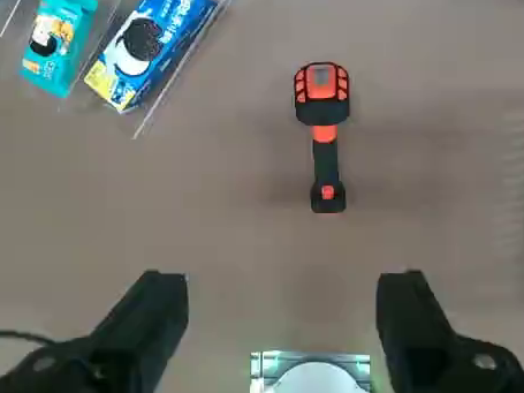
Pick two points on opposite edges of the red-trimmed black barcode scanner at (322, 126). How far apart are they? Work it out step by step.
Actual size ≈ 19.8 cm
Endpoints: (322, 62), (322, 212)
Size in the image = 212 − 62 = 150 px
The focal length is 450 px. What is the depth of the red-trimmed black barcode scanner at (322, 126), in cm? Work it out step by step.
Distance from the camera = focal length × actual size ÷ size in the image = 450 × 19.8 ÷ 150 = 59.4 cm
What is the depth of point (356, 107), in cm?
63.1
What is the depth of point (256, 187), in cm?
66.3
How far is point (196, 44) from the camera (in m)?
0.608
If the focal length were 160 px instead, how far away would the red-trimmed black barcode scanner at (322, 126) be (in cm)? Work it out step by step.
Distance from the camera = focal length × actual size ÷ size in the image = 160 × 19.8 ÷ 150 = 21.1 cm
